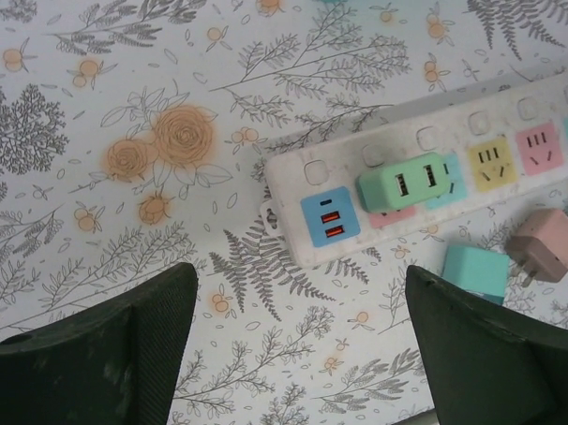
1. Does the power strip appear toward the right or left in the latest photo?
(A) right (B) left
(A)
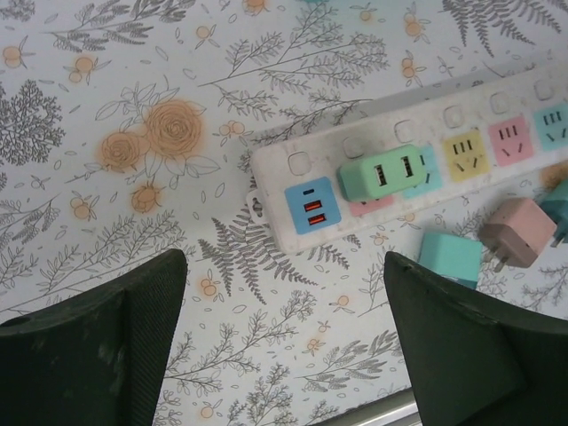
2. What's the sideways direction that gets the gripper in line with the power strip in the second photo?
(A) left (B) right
(B)
